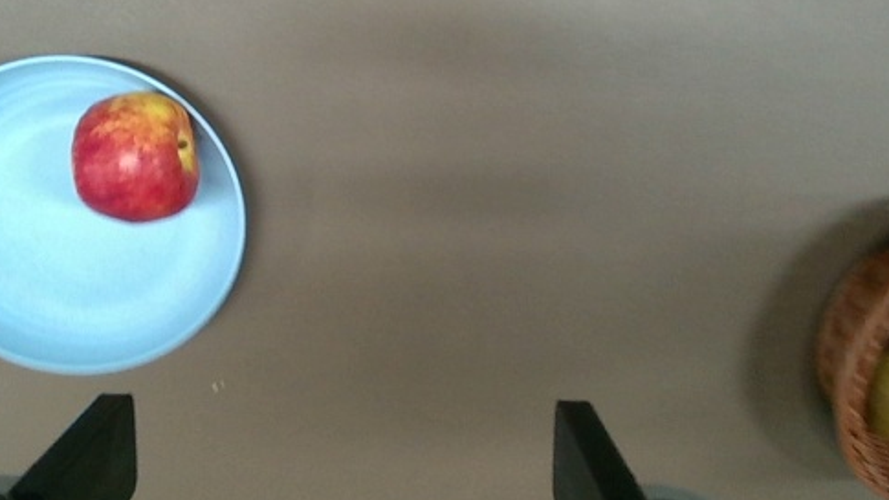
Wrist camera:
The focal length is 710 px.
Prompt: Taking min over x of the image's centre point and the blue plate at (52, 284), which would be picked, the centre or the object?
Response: the object

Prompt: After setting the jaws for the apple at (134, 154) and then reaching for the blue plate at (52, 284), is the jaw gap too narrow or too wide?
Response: too narrow

